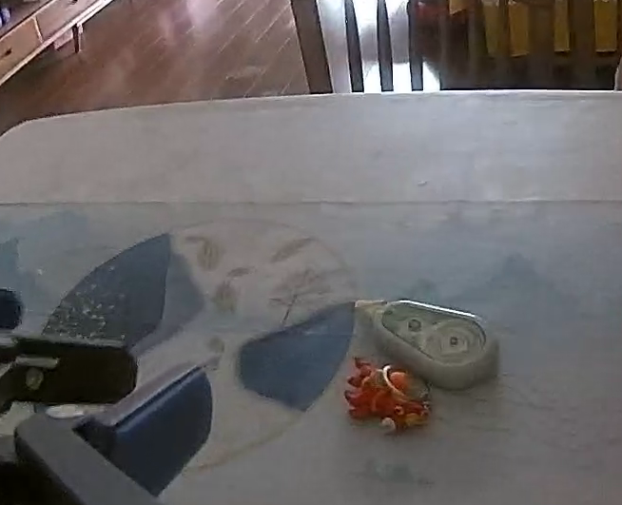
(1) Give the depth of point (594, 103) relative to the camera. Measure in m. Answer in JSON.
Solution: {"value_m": 0.610}
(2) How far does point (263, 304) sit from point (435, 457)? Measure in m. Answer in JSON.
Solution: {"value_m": 0.176}
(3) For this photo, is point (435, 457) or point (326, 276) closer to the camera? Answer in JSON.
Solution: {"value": "point (435, 457)"}
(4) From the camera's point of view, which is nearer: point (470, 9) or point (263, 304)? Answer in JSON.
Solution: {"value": "point (263, 304)"}
